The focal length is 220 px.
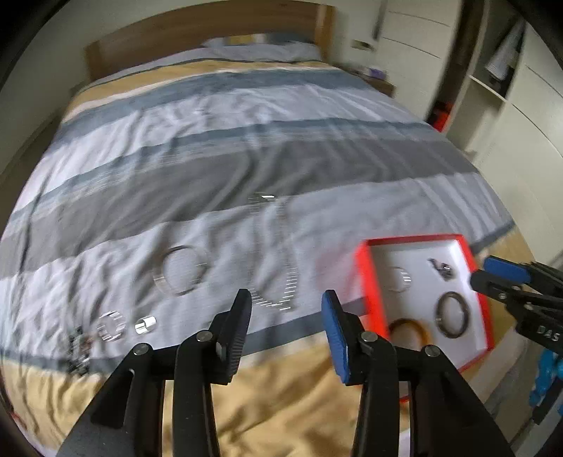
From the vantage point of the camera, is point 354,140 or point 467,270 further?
point 354,140

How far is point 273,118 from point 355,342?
54.5cm

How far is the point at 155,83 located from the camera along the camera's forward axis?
72.6 cm

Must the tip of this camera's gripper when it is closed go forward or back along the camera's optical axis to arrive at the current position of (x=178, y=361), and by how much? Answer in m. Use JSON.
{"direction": "back", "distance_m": 0.073}

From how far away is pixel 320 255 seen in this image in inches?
11.19

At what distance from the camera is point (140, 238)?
27.0 cm

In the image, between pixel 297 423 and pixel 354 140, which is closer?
pixel 297 423

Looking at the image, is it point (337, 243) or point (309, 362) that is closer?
point (309, 362)

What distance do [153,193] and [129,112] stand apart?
584 mm

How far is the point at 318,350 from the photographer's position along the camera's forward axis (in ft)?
0.699

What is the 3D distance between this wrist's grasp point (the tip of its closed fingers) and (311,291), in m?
0.132

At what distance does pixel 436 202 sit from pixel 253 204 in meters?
0.355

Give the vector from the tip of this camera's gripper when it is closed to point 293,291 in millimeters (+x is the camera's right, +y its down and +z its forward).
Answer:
(10, 27, 124)

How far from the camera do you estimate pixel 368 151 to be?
1.397 feet

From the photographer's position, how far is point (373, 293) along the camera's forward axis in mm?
228

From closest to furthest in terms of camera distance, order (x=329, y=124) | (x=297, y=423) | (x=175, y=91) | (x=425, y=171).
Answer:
(x=297, y=423)
(x=425, y=171)
(x=329, y=124)
(x=175, y=91)

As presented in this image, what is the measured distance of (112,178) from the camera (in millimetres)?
341

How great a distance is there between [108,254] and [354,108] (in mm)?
737

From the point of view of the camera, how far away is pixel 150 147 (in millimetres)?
399

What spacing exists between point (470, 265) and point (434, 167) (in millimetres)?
287

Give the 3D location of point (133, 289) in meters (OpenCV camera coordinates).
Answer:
(-0.200, 0.065, 0.228)

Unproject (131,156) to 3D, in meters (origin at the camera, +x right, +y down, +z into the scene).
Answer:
(-0.358, -0.191, 0.380)

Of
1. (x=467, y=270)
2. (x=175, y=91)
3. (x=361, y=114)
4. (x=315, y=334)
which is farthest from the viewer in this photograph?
(x=175, y=91)

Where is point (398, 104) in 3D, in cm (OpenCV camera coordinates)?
(46.4, -55.7, 67.9)

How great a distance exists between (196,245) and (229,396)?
0.195m

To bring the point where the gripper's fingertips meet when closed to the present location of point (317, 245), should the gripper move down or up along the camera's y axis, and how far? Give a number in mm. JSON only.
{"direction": "up", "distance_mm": 26}

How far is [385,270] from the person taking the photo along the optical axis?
27.7 centimetres
